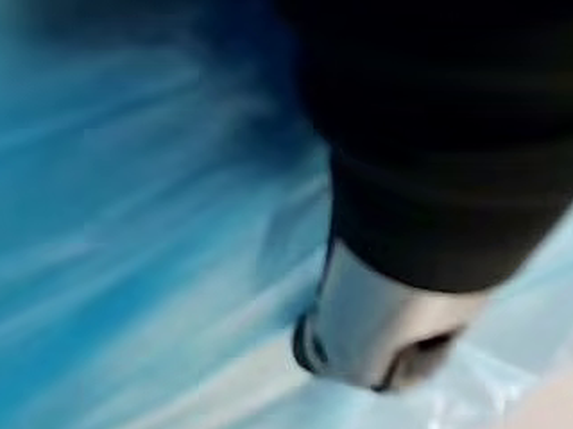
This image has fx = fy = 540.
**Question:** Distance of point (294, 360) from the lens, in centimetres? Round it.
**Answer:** 12 centimetres.

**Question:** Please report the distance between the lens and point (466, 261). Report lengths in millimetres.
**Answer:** 70 millimetres.

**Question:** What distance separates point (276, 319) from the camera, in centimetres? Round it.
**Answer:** 13 centimetres.

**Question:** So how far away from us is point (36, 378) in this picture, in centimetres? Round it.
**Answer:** 14 centimetres.

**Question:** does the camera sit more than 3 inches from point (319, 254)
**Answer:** Yes.

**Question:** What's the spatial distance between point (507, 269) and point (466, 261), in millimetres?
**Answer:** 7 millimetres.

